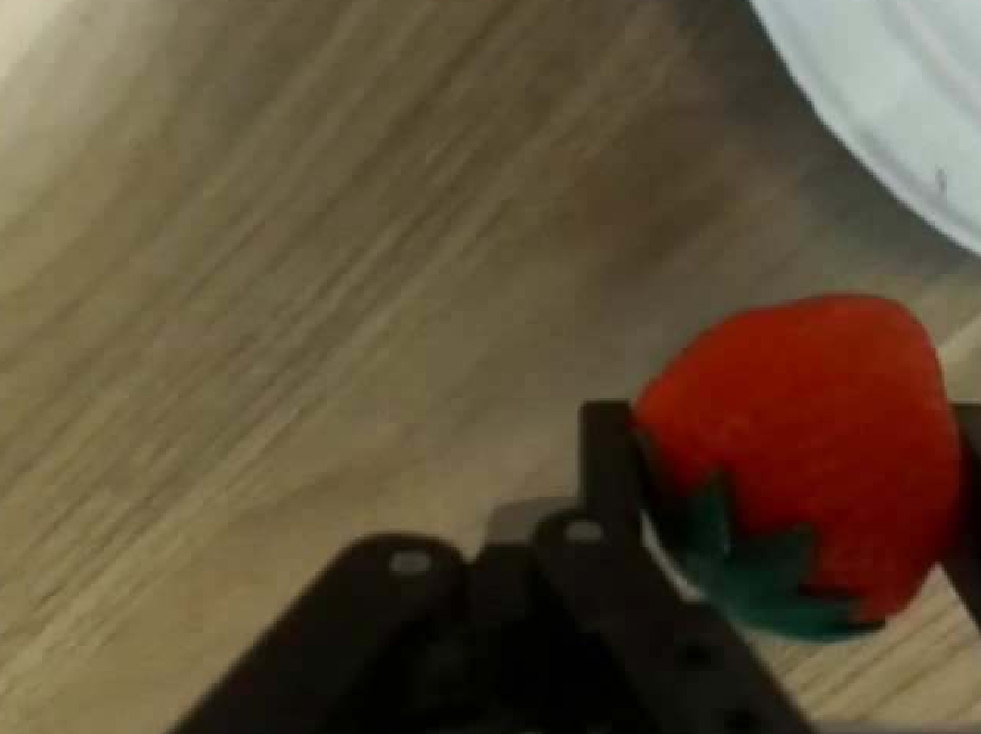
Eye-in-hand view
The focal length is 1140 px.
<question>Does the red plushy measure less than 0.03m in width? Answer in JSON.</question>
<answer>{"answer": false}</answer>
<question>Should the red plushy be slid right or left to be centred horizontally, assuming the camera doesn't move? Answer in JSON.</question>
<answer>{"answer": "left"}</answer>
